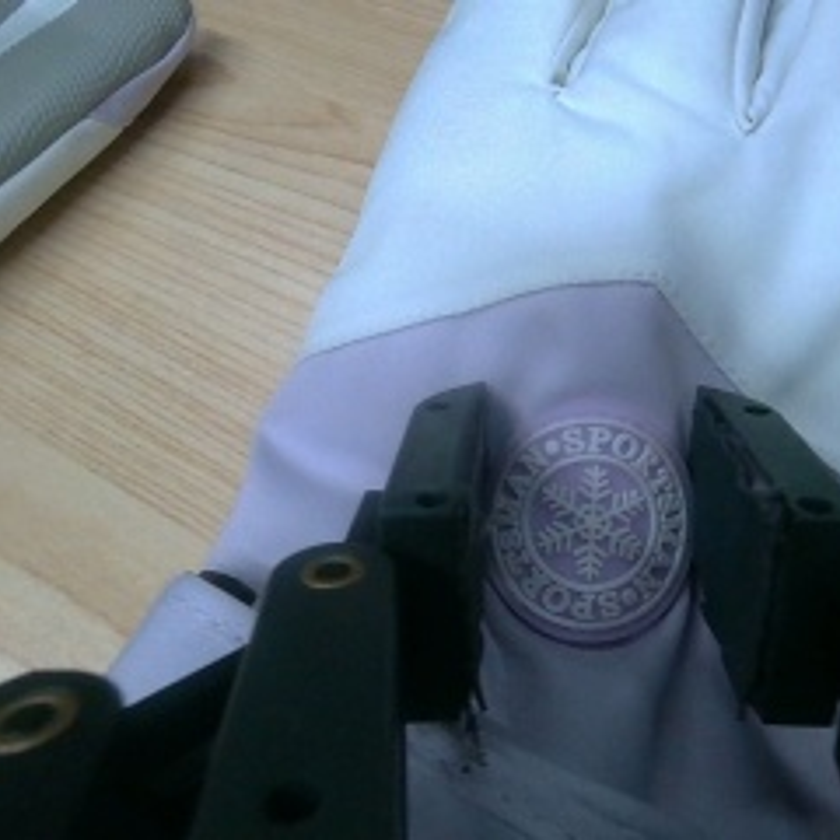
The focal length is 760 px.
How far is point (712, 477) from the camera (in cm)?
8.4
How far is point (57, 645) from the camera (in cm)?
12.3
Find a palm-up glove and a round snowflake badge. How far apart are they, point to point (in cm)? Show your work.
Palm-up glove: at (708, 194), depth ~ 11.2 cm
Round snowflake badge: at (589, 516), depth ~ 8.6 cm
Offset in the image plane ~ 4.9 cm
Depth offset = 11.2 - 8.6 = 2.6 cm
Straight-line distance = sqrt(offset in the image plane**2 + depth offset**2) = sqrt(4.9**2 + 2.6**2) = 5.5 cm
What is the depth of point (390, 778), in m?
0.046
